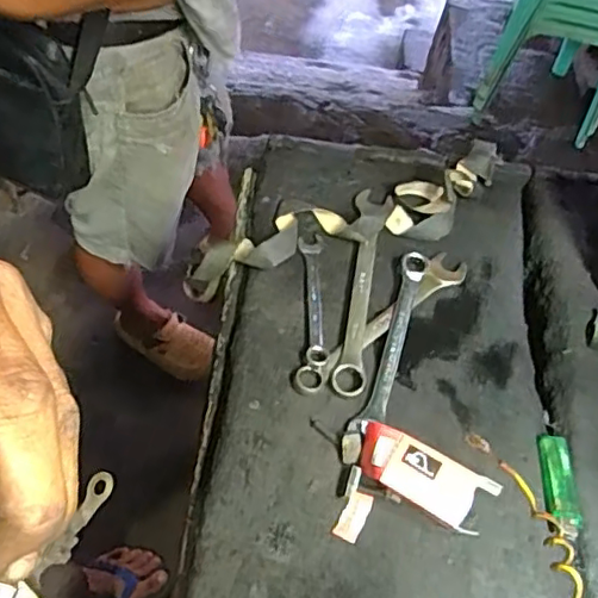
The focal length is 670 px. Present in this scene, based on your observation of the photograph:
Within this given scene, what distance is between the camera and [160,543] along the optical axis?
4.290 ft

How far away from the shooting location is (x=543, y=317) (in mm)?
642

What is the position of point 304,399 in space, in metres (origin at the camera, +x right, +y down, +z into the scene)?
(0.005, 0.083, 0.557)

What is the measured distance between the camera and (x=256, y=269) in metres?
0.625

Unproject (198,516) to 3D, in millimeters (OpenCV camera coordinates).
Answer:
(-75, 163, 507)

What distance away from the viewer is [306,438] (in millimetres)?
541

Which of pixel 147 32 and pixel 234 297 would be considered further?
pixel 147 32

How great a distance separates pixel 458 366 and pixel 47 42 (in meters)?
0.529

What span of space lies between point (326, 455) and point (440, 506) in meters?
0.100

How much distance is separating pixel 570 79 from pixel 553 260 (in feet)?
7.481

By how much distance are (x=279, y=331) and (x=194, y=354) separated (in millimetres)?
889

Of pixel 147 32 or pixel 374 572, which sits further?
pixel 147 32

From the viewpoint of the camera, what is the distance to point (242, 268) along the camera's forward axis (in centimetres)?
64.5

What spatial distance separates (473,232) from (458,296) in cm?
7.4

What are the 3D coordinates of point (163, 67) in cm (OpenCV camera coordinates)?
(-15.9, -27.4, 79.5)

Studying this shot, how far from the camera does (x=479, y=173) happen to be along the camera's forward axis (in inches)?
26.82

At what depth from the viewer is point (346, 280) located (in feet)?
2.092

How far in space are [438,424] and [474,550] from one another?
4.07 inches

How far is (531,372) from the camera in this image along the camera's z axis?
59.4cm

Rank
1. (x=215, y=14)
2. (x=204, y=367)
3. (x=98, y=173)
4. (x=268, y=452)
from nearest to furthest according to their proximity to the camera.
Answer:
(x=268, y=452) → (x=215, y=14) → (x=98, y=173) → (x=204, y=367)

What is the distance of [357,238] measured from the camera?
2.085 ft

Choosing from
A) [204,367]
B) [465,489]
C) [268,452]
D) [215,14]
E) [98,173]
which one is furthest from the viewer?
[204,367]

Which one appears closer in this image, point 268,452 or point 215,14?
point 268,452
